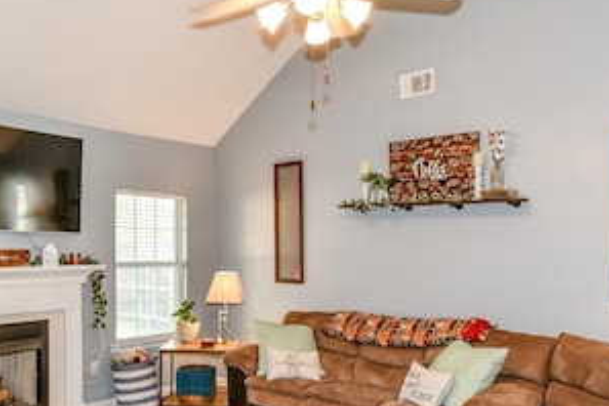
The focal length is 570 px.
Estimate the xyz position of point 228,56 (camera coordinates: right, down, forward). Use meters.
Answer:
(-0.71, -1.32, 5.27)

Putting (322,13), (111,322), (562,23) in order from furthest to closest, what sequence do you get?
(111,322) > (562,23) > (322,13)

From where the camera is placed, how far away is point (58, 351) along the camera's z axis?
474cm

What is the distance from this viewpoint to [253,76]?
18.6 ft

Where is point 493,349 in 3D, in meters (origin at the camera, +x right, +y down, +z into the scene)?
(1.25, 0.99, 3.80)

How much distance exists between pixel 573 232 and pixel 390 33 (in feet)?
7.33

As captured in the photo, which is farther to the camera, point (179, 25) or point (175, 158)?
point (175, 158)

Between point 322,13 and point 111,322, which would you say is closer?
point 322,13

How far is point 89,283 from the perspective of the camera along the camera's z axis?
200 inches

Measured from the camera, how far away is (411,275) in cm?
478

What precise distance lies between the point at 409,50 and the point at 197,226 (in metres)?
2.82

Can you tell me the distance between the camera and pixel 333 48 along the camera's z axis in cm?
535

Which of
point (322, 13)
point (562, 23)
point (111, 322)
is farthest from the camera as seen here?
point (111, 322)

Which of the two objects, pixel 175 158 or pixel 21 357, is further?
pixel 175 158

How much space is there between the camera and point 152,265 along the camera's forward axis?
5.68m

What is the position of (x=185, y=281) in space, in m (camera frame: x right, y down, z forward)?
(-1.28, 0.86, 5.93)

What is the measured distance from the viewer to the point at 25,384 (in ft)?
15.3

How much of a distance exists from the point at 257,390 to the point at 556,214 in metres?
2.60

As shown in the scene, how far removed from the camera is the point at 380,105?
5.06 m

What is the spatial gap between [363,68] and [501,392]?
298 centimetres

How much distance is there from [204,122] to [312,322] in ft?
7.81

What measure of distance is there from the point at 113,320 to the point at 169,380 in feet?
2.87

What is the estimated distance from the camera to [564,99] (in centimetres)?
410
